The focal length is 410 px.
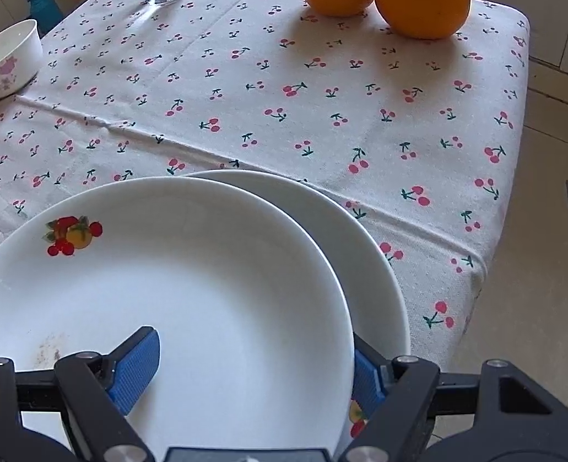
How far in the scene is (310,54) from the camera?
315mm

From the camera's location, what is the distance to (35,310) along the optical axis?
157 mm

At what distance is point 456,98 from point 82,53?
386 mm

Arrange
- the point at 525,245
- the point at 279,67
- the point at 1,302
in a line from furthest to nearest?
the point at 525,245, the point at 279,67, the point at 1,302

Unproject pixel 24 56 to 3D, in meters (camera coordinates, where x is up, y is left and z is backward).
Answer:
(0.195, 0.277, -0.353)

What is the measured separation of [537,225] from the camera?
783 millimetres

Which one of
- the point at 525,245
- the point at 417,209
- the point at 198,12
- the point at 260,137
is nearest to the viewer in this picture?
the point at 417,209

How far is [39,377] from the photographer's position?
7.8cm

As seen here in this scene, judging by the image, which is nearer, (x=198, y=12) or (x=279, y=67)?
(x=279, y=67)

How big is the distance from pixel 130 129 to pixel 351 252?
0.700 ft

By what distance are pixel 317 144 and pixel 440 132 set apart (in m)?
0.082

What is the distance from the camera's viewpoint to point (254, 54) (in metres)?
0.326

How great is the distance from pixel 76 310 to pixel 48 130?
241 mm

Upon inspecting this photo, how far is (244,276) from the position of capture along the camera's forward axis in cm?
15.9

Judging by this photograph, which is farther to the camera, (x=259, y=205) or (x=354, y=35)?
(x=354, y=35)

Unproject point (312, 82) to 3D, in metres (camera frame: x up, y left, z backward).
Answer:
(0.111, -0.022, -0.295)

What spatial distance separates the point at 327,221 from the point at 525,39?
11.99 inches

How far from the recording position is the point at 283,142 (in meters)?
0.266

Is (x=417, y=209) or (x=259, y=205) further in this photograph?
(x=417, y=209)

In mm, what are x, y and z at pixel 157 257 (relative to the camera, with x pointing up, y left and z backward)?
(-11, 55, -172)

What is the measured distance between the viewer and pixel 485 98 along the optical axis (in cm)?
26.2

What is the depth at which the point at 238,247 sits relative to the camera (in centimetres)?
16.1

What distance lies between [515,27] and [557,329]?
2.010ft
